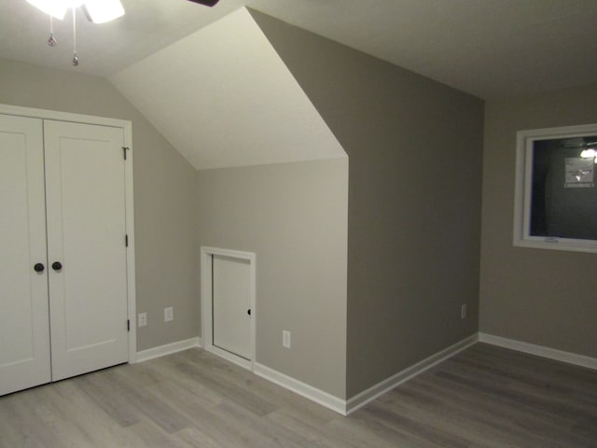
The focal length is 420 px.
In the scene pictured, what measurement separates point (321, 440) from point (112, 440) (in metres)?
1.22

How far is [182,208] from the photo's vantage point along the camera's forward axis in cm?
384

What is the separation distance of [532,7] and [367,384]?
8.04ft

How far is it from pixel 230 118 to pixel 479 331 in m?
3.15

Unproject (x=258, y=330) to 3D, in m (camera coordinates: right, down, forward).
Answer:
(-0.32, 0.85, 3.32)

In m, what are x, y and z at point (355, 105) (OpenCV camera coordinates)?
(0.38, -0.78, 2.72)

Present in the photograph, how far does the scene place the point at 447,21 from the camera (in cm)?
224

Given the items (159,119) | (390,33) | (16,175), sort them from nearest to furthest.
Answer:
(390,33)
(16,175)
(159,119)

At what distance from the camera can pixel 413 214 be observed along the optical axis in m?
3.24

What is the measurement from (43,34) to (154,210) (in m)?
1.58

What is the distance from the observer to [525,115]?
3785 millimetres

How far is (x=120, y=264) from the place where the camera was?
11.3ft

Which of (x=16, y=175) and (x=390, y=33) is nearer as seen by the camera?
(x=390, y=33)

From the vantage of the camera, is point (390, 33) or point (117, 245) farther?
point (117, 245)

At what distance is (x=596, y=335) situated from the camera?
3.47 meters

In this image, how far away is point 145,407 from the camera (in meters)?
2.80

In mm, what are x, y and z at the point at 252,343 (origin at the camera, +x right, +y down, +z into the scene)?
(-374, 972, 3371)

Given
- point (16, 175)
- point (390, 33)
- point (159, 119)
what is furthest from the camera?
point (159, 119)

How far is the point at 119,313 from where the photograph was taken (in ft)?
11.4

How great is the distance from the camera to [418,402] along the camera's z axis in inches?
114

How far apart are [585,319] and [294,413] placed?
8.56ft

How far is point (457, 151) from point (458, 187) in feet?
1.03
